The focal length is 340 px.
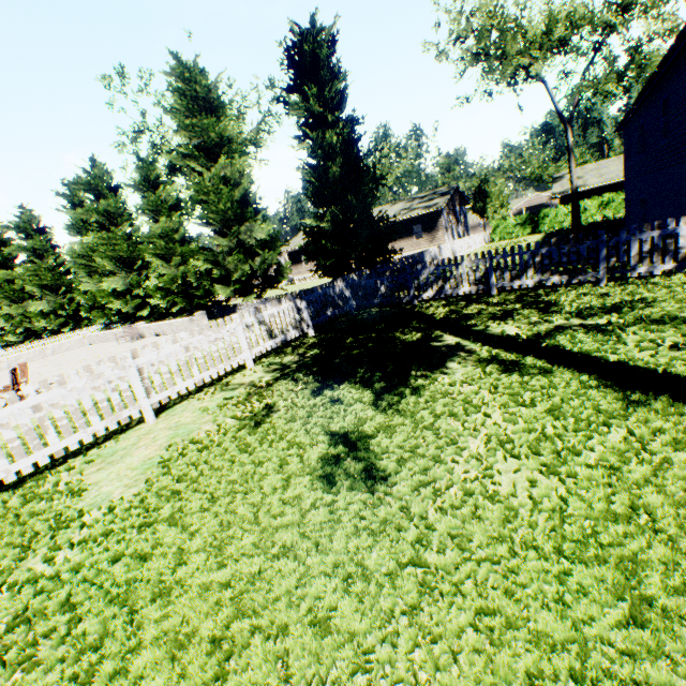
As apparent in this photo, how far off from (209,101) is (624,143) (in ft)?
83.9

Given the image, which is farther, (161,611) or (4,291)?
(4,291)

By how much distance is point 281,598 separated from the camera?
7.89ft

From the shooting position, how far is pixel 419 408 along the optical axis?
182 inches

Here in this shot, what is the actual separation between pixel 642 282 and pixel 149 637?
10583 mm

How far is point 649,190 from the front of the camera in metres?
16.4

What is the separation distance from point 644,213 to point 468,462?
21652 millimetres

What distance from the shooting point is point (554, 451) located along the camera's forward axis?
3219 mm

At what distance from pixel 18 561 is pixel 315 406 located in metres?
3.64

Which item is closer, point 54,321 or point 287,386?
point 287,386

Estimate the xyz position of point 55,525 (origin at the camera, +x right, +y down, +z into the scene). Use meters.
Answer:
(-3.36, 2.14, 4.01)

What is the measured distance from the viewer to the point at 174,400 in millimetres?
7707

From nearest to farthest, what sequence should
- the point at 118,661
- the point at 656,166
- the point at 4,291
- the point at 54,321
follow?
the point at 118,661, the point at 656,166, the point at 54,321, the point at 4,291

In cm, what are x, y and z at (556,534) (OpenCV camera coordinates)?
(148, 133, 238)

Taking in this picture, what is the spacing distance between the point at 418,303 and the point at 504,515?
32.3ft

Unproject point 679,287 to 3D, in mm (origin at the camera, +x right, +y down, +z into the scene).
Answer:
(6953, -1142, 7098)

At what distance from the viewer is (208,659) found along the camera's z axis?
6.89ft

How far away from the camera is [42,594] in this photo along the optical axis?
3023 mm

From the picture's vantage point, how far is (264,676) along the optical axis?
6.50 feet

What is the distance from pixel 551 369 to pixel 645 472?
88.8 inches

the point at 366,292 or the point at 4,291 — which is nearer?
the point at 366,292

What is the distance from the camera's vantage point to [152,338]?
20922 mm

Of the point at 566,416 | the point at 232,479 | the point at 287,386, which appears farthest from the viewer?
the point at 287,386
